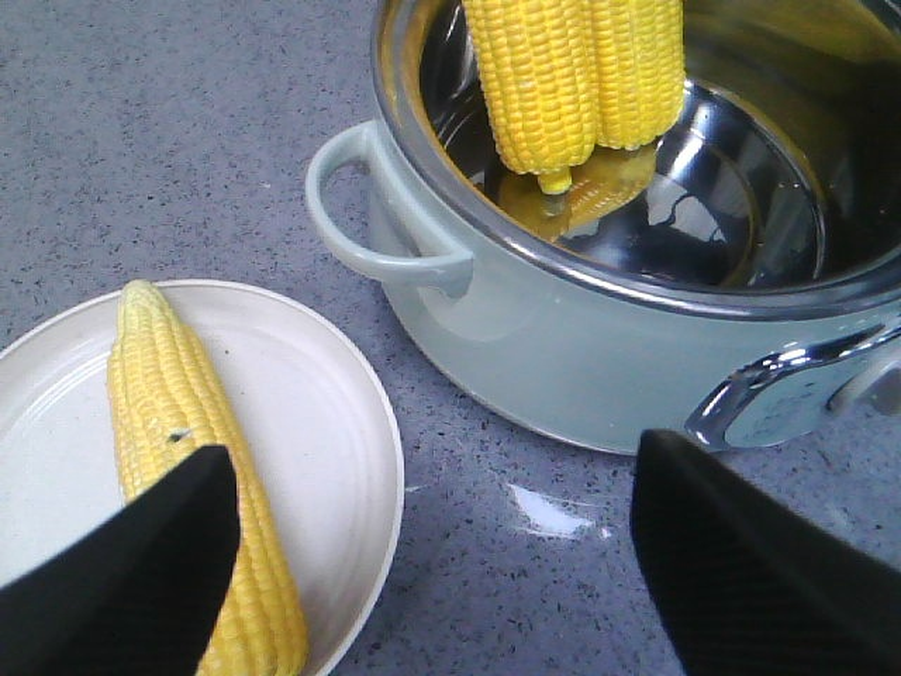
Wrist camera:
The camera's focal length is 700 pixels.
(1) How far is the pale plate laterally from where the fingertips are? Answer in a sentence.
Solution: The left/right gap between the gripper fingers and the pale plate measures 2.2 inches left.
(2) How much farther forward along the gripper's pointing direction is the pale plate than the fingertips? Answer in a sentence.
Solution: The approach depth from the fingertips to the pale plate is about 7.3 inches.
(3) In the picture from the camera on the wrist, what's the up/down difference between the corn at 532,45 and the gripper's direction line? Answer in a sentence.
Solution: Viewed through the wrist-mounted camera, the corn at 532,45 is displaced vertically from the gripper's boresight by 2.6 inches up.
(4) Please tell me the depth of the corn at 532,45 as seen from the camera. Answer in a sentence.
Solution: The distance from the camera to the corn at 532,45 is 11.4 inches.
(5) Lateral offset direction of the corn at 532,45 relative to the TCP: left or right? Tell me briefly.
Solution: The corn at 532,45 is positioned to the gripper's right.
